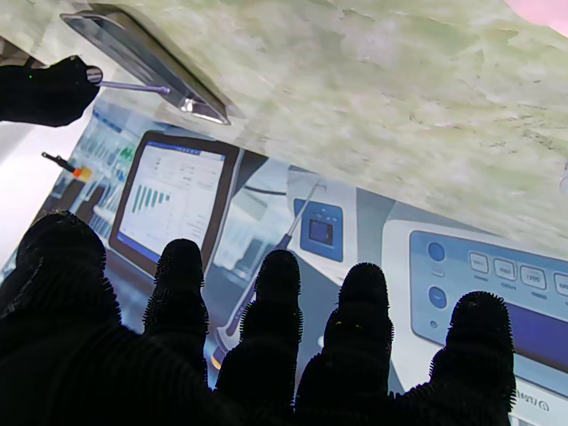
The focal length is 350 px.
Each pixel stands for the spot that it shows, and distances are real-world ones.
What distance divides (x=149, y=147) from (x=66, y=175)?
1.183 feet

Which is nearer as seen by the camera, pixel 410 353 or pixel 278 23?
pixel 278 23

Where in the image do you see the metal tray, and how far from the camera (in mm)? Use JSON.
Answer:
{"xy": [143, 57], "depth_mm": 368}

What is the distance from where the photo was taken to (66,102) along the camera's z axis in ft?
1.171

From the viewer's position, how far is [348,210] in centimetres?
65.4

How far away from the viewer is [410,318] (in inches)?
21.68

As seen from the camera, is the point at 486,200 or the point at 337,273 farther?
the point at 337,273

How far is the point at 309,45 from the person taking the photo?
239 millimetres

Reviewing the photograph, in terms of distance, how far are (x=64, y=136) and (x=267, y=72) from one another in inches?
53.90

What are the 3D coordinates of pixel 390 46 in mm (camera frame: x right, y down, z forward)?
(61, -96, 210)

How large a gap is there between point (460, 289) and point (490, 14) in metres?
0.458

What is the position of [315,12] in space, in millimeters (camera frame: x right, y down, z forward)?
(18, -118, 209)

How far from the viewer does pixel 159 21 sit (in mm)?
295

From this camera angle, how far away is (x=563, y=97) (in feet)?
0.632

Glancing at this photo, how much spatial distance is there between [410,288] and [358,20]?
0.455 metres

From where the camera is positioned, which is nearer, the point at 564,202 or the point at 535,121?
the point at 535,121

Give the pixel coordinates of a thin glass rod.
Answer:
(133, 87)

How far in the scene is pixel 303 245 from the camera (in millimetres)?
664

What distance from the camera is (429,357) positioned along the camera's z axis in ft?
1.714
